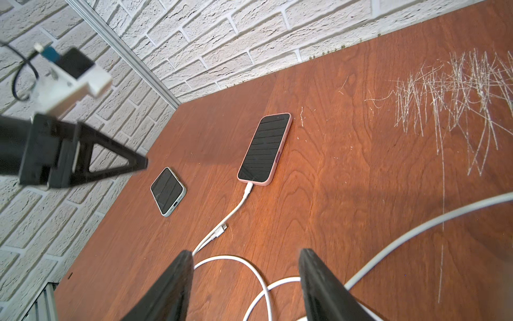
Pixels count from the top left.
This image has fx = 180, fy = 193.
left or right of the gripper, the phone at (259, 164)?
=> Right.
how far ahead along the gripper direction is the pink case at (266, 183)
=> 19.3 cm.
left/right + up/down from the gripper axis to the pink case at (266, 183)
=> Right: 2.9 cm, then down: 8.5 cm.
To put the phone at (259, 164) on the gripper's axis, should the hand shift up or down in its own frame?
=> Down.
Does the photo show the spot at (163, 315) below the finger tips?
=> Yes.
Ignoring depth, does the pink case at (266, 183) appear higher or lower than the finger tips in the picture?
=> Higher.
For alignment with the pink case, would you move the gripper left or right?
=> Right.
